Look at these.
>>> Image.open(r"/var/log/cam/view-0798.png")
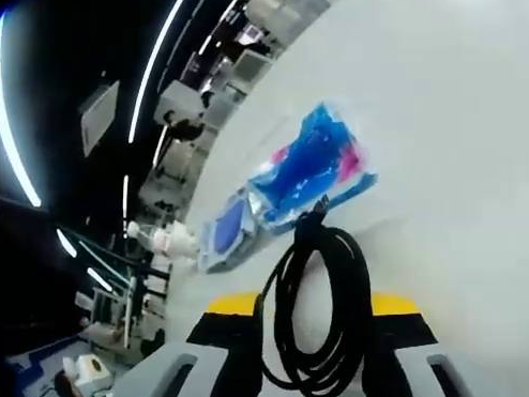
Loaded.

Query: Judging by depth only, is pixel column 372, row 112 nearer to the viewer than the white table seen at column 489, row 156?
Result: No
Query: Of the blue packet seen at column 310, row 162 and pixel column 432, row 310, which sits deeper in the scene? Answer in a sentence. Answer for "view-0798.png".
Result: Of the two, the blue packet seen at column 310, row 162 and pixel column 432, row 310, the farther is the blue packet seen at column 310, row 162.
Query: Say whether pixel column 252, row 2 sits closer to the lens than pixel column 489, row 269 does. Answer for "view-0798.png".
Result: No
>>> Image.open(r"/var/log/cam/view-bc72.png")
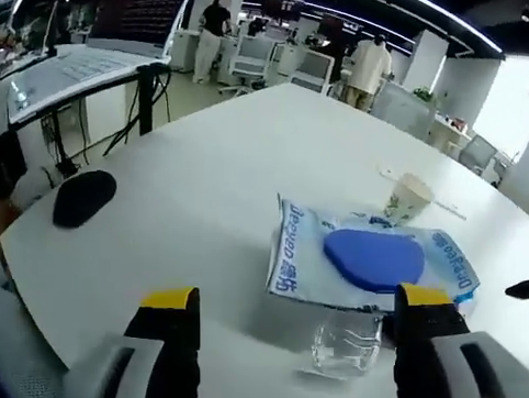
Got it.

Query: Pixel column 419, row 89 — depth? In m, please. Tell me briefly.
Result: The depth of pixel column 419, row 89 is 2.757 m.
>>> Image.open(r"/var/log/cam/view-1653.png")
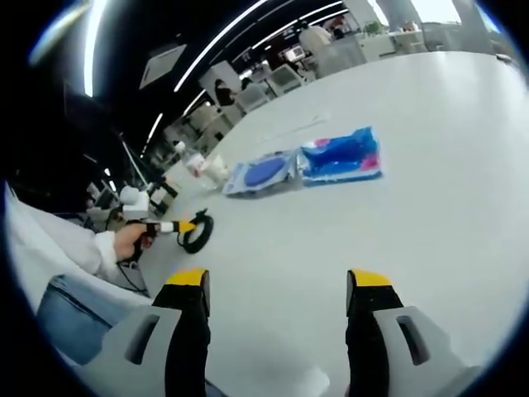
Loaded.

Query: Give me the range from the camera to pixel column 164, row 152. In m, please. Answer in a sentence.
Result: The z-distance from the camera to pixel column 164, row 152 is 4.603 m.
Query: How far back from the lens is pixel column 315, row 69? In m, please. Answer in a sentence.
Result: The estimated depth of pixel column 315, row 69 from the camera is 2.205 m.
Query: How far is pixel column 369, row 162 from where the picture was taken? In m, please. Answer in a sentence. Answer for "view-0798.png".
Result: The distance between the lens and pixel column 369, row 162 is 0.151 m.
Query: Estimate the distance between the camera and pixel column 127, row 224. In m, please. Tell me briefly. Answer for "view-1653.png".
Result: Pixel column 127, row 224 sits 0.277 m from the camera.
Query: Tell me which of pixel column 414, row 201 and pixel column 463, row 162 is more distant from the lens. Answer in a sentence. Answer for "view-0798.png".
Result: Of pixel column 414, row 201 and pixel column 463, row 162, the one with the larger depth is pixel column 414, row 201.
